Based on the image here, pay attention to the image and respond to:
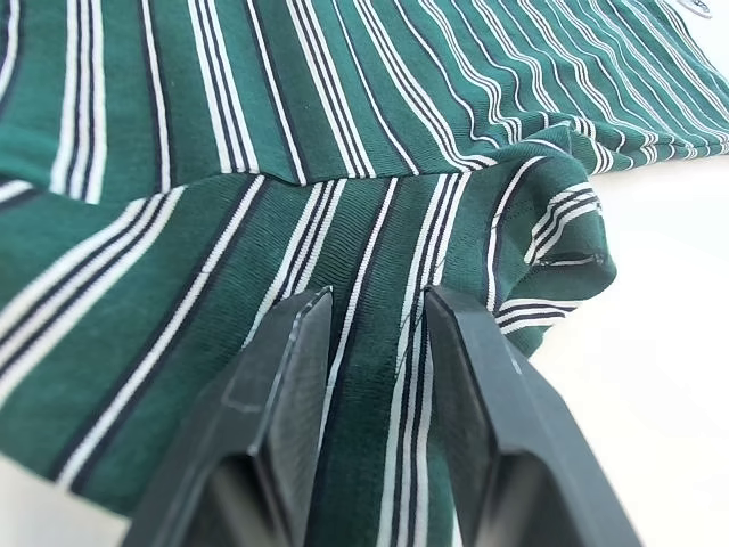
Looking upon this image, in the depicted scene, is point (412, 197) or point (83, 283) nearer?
point (83, 283)

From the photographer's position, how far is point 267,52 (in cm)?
13.6

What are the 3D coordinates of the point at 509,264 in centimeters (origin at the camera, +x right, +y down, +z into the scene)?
(4.4, -0.8, 10.7)

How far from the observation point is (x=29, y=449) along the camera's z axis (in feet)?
0.214

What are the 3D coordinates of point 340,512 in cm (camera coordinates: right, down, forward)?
(-0.6, 5.0, 7.7)

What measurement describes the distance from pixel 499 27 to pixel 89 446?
218 mm

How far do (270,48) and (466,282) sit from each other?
121mm

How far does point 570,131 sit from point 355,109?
81 mm

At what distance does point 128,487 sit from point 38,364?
30 millimetres

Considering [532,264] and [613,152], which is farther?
[613,152]

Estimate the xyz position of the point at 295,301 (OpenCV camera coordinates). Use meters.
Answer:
(-0.016, 0.002, 0.077)

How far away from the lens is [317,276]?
97 millimetres

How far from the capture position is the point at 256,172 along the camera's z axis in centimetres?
10.1

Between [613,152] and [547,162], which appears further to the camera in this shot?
[613,152]

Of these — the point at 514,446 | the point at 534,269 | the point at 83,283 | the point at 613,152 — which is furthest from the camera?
the point at 613,152

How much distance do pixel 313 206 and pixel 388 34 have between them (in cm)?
8.5

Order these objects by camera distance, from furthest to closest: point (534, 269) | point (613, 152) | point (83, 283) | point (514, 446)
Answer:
point (613, 152)
point (534, 269)
point (83, 283)
point (514, 446)

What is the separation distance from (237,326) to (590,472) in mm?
75

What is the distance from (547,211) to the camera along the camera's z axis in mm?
107

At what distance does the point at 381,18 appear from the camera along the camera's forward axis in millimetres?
137

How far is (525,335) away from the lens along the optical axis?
10.2 centimetres

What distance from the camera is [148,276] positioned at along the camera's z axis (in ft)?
0.265

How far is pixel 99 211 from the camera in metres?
0.084
